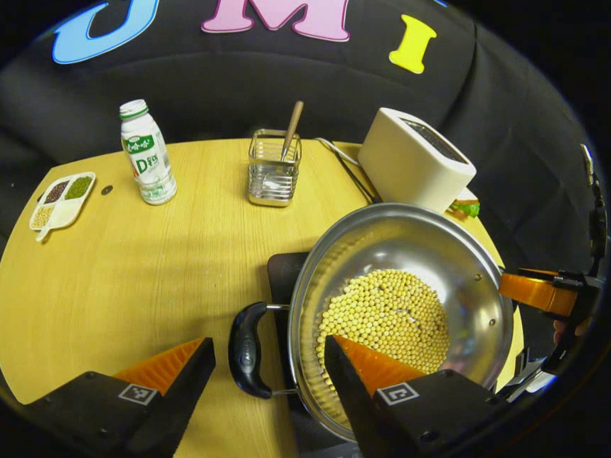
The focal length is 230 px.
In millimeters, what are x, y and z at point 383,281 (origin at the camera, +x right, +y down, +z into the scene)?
(97, 70, 260)

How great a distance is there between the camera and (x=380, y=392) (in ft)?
0.217

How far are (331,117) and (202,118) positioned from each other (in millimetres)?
312

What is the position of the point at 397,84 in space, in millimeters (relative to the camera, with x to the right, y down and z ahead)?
(249, -400, 420)

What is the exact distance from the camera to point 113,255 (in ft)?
0.818

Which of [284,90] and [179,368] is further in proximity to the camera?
[284,90]

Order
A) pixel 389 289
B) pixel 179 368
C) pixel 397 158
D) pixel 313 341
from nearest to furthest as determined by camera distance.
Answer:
pixel 179 368
pixel 313 341
pixel 389 289
pixel 397 158

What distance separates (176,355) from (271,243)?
23.5 cm

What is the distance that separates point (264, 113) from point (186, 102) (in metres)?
0.187

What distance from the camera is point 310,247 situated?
1.064 feet

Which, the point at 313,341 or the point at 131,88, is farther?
the point at 131,88

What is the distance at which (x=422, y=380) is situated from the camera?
0.225ft

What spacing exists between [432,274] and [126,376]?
1.094 feet

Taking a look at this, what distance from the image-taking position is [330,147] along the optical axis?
1.790ft

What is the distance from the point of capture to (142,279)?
0.792 ft

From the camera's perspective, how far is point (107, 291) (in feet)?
0.700

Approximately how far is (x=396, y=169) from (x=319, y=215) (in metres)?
0.176

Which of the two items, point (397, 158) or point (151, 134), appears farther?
point (397, 158)

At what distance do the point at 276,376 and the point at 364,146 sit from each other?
0.511m

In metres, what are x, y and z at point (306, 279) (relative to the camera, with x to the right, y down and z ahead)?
(0.001, 0.043, 0.165)

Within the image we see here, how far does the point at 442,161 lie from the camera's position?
28.4 cm

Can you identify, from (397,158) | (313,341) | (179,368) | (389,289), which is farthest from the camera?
(397,158)

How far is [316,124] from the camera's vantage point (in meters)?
0.523
